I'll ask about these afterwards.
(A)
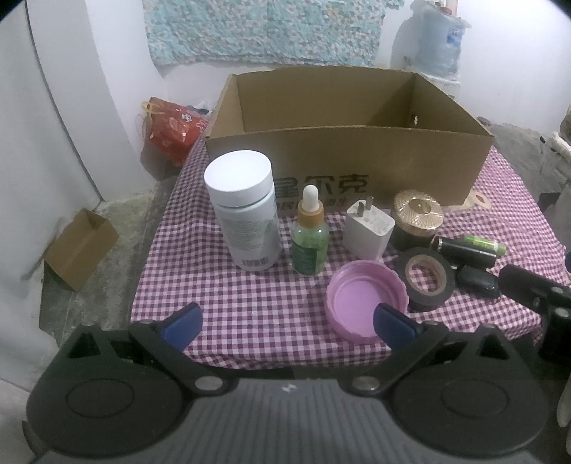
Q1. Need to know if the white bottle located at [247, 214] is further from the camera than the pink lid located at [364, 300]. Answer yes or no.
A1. No

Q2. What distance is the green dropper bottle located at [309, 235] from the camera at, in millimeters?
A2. It's 229 mm away.

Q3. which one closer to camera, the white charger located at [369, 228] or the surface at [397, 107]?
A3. The white charger located at [369, 228], by the look of it.

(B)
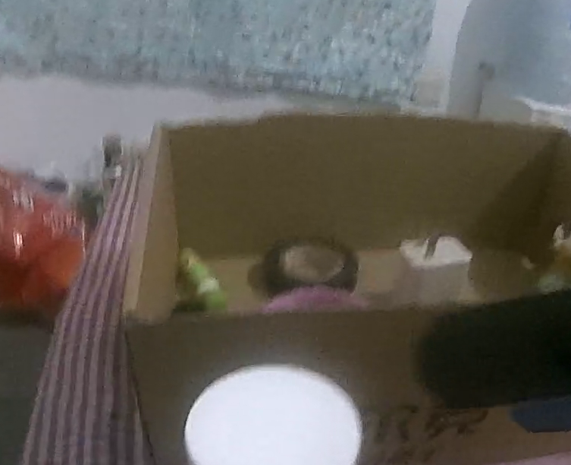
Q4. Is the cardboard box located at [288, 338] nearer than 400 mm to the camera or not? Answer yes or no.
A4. Yes

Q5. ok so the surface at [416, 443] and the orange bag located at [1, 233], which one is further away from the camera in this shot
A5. The orange bag located at [1, 233] is deeper.

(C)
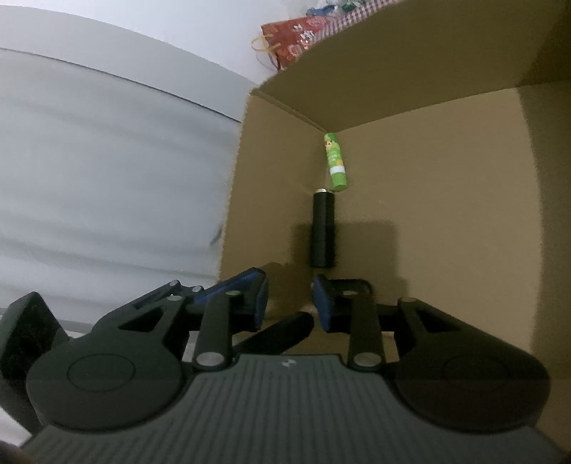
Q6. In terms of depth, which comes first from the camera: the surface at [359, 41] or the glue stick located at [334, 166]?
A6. That would be the surface at [359, 41].

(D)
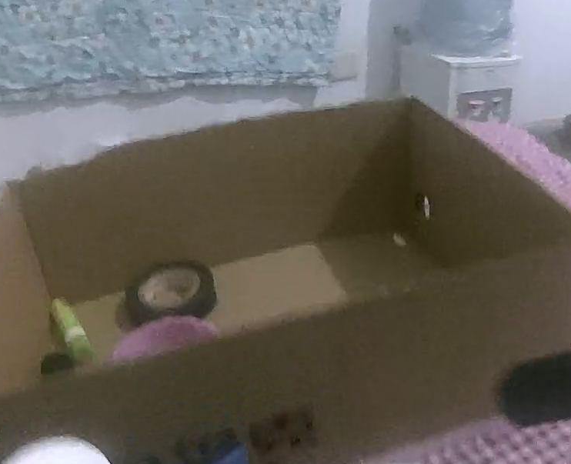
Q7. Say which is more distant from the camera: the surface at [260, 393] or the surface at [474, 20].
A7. That's the surface at [474, 20].

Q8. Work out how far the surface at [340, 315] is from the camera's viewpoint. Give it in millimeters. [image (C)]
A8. The depth is 91 mm.

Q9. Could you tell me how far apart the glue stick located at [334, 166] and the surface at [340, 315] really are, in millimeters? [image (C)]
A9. About 205 mm apart.

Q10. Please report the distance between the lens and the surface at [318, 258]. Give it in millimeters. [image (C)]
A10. Depth: 256 mm.

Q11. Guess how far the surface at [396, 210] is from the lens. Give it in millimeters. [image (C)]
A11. 223 mm.

